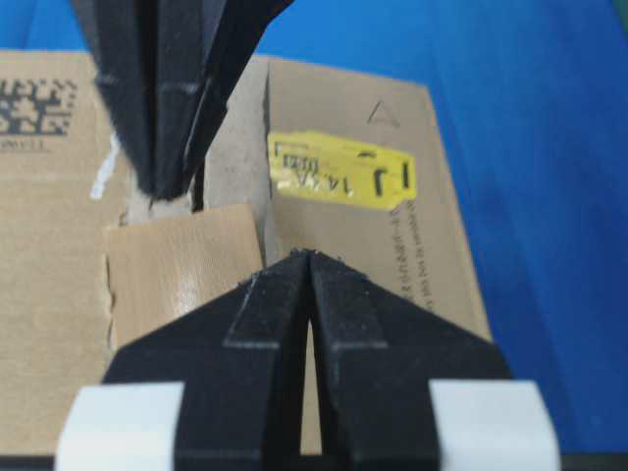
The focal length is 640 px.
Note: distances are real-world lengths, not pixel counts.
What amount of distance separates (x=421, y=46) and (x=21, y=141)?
33.9 cm

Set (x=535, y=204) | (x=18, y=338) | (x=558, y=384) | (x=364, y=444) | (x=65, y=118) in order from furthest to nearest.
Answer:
1. (x=535, y=204)
2. (x=558, y=384)
3. (x=65, y=118)
4. (x=18, y=338)
5. (x=364, y=444)

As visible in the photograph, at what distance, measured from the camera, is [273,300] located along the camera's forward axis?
11.9 centimetres

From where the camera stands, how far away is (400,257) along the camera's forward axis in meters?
0.24

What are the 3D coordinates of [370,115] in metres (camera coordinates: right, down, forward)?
(0.028, -0.058, 0.288)

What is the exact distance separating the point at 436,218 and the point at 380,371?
0.585 ft

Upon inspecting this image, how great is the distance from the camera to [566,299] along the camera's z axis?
376mm

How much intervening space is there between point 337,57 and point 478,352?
405 millimetres

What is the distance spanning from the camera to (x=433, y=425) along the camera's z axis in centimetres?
7.9

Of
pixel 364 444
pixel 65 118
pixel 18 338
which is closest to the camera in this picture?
pixel 364 444

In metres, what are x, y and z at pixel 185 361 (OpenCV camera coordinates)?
(-0.018, 0.017, 0.093)

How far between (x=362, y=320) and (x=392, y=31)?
0.43 m

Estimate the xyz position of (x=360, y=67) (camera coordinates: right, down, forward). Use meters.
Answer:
(0.038, -0.130, 0.468)

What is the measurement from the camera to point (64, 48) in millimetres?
430

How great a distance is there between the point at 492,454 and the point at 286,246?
16.0 cm

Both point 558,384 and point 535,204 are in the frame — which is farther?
point 535,204

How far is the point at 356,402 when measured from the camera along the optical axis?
8.0 centimetres

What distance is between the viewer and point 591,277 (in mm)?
389

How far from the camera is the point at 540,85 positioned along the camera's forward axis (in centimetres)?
48.9

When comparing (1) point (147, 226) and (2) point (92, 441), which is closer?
(2) point (92, 441)

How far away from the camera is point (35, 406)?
0.610ft

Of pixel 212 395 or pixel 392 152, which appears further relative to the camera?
pixel 392 152

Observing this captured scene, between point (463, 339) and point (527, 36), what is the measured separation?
487 mm
